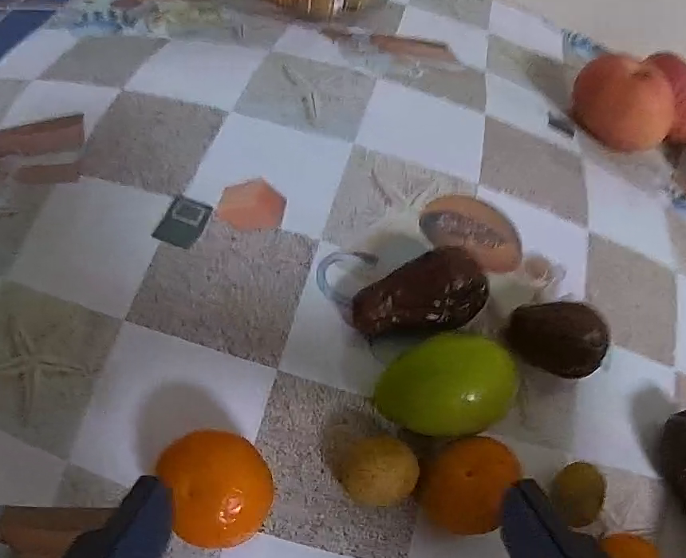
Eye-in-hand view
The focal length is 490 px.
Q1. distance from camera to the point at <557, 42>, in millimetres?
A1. Around 360 millimetres.

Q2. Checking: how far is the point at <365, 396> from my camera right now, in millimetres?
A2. 187 millimetres or so.

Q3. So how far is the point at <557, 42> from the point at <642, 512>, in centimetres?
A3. They're about 36.4 centimetres apart.

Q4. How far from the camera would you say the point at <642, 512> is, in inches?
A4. Depth: 7.1 inches.

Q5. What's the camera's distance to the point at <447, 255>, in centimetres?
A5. Its depth is about 18.9 centimetres.

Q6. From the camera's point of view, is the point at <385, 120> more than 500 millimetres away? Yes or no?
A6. no

